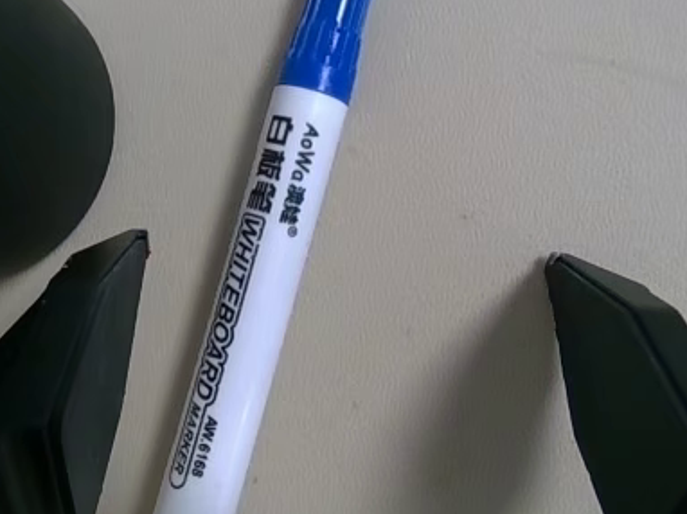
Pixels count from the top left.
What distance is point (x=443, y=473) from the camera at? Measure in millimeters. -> Its depth is about 131 millimeters.
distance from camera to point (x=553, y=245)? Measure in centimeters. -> About 13.0 centimeters.
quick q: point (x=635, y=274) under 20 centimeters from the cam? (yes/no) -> Yes.
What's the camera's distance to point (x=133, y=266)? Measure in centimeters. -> The camera is 11.4 centimeters from point (x=133, y=266).
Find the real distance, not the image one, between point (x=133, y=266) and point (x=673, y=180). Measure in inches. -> 3.7 inches or so.
